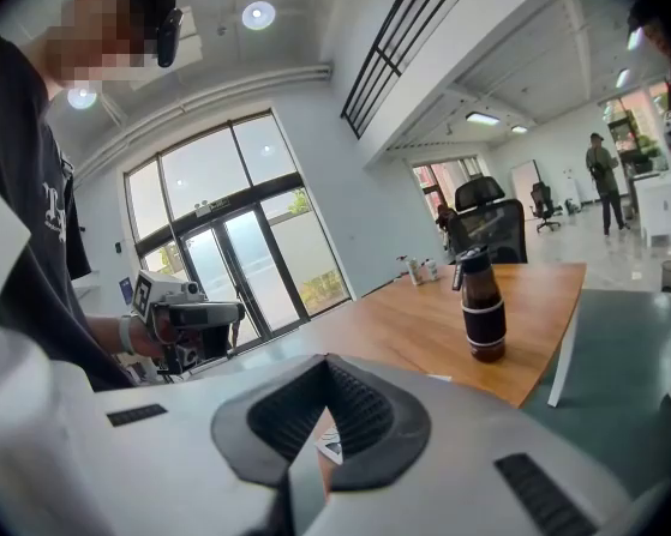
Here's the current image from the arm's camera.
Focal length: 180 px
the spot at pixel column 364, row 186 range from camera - 332.6 cm
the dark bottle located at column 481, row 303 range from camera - 30.5 cm
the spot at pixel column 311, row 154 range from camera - 307.9 cm
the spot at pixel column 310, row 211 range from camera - 336.6 cm
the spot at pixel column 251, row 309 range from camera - 303.4 cm
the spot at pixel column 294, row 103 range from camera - 298.8 cm
